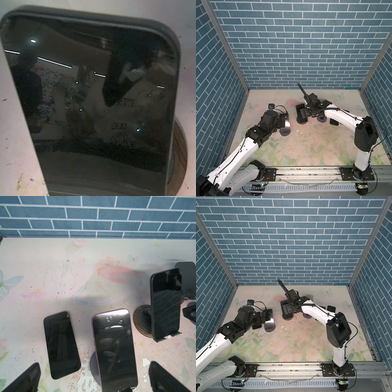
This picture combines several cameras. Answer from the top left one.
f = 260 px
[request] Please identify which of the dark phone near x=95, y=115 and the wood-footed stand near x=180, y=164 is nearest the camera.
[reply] The dark phone.
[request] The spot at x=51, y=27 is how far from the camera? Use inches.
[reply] 3.9 inches.
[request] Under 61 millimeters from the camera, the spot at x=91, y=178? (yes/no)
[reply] No.
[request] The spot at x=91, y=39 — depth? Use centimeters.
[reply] 9.8 centimeters.
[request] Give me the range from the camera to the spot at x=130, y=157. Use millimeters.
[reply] 123 millimeters.
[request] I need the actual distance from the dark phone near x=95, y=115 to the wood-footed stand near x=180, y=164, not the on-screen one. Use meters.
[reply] 0.118 meters.
